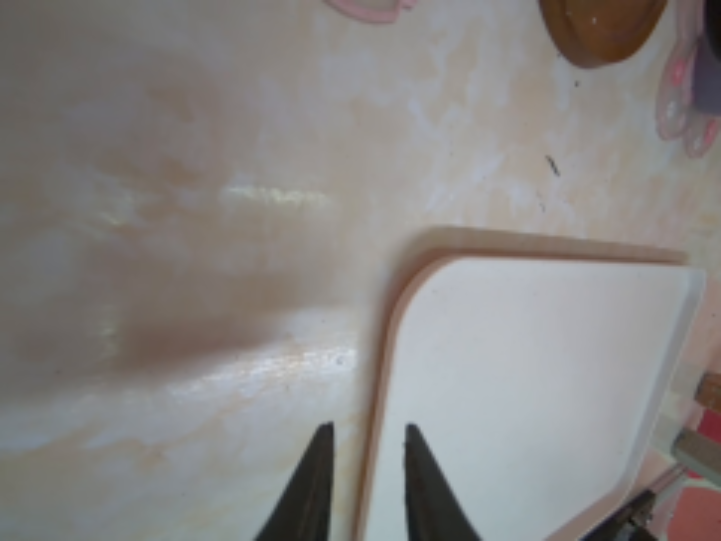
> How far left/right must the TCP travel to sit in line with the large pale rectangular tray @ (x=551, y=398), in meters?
Around 0.139 metres right.
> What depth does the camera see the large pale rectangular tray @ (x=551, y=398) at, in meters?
0.231 metres or so.
